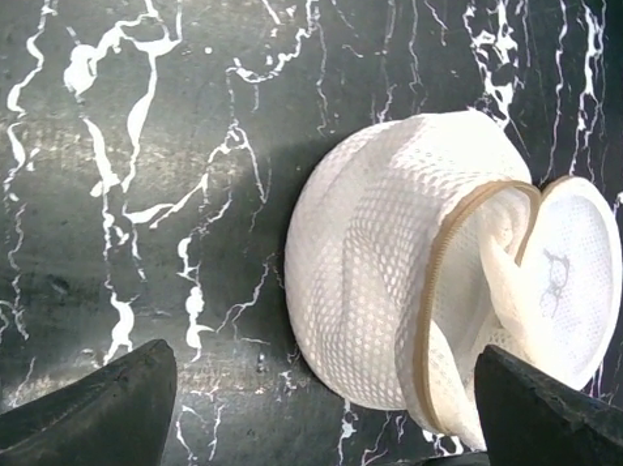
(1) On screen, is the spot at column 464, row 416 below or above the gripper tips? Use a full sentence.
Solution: In the photo, the spot at column 464, row 416 is below the gripper tips.
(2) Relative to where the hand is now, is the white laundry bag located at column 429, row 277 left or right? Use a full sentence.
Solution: With the gripper as reference, the white laundry bag located at column 429, row 277 sits to the right.
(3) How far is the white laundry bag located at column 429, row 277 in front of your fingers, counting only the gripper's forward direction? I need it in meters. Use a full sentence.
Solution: To be level with the white laundry bag located at column 429, row 277, the gripper must still advance 0.038 m.
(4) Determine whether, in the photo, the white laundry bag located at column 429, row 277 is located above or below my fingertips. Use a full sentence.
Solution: In the photo, the white laundry bag located at column 429, row 277 is above the fingertips.
